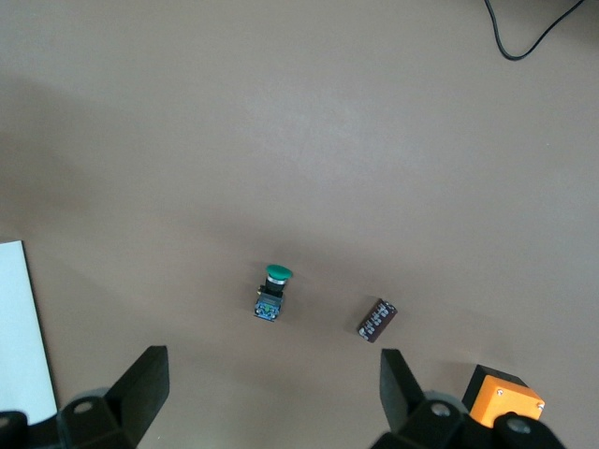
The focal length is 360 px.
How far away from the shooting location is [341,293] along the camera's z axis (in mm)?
557

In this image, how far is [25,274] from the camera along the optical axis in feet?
1.86

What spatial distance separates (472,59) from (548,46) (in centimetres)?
10.6

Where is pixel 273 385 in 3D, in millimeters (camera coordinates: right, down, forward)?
(-45, 258, 582)

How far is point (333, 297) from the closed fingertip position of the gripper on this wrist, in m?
0.40

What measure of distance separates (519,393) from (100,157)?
0.70 meters

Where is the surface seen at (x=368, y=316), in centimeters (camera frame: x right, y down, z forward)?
(10.3, 14.0, 55.9)

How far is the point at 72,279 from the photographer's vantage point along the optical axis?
57.4 cm

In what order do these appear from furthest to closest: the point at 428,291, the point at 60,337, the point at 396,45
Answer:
the point at 60,337 → the point at 428,291 → the point at 396,45

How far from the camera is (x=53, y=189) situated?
55.7 cm

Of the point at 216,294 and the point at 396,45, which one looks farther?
the point at 216,294

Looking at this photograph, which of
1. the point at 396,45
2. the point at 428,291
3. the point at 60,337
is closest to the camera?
the point at 396,45

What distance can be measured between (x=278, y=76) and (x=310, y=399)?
1.651 feet

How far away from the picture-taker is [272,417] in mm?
589

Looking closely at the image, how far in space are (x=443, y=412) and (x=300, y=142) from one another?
46.4cm

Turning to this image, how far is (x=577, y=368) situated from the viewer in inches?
21.89

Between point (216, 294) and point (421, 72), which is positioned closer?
point (421, 72)

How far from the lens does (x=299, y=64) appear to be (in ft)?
1.70

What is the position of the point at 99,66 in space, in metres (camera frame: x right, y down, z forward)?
(-0.299, -0.235, 0.530)

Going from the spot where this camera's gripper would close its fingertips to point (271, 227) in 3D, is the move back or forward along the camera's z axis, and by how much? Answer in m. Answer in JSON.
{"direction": "forward", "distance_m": 0.386}

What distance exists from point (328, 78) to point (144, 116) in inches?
10.95

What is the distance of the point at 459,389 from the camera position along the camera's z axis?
56.8cm

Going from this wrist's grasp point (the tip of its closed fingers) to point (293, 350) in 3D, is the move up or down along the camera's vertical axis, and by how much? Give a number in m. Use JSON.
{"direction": "down", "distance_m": 0.137}

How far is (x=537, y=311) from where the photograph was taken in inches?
21.56

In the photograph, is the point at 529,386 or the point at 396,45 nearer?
the point at 396,45

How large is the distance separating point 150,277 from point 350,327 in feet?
1.06

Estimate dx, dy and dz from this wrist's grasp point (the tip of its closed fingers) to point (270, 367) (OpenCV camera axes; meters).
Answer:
(-0.039, 0.166, 0.414)
